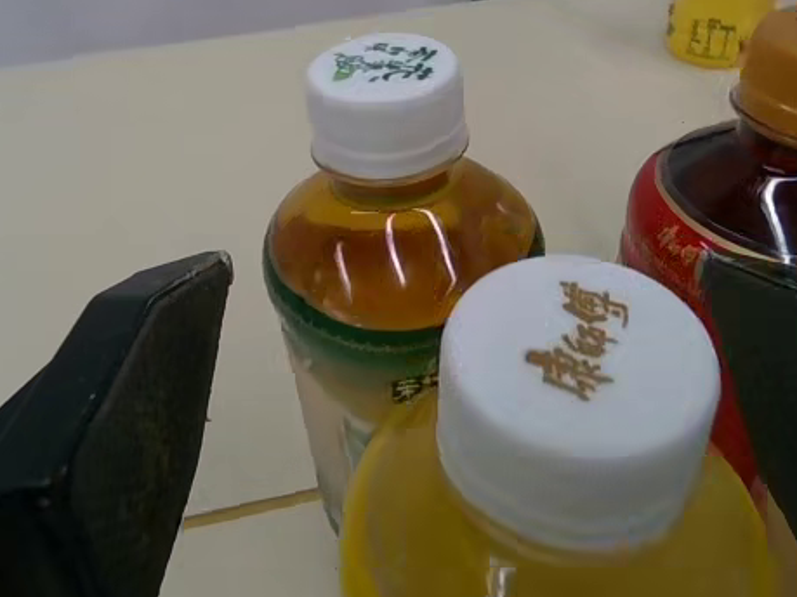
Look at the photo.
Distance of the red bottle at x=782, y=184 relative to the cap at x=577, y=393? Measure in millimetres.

I get 92 mm.

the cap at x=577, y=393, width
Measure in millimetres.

I'd estimate 26 mm.

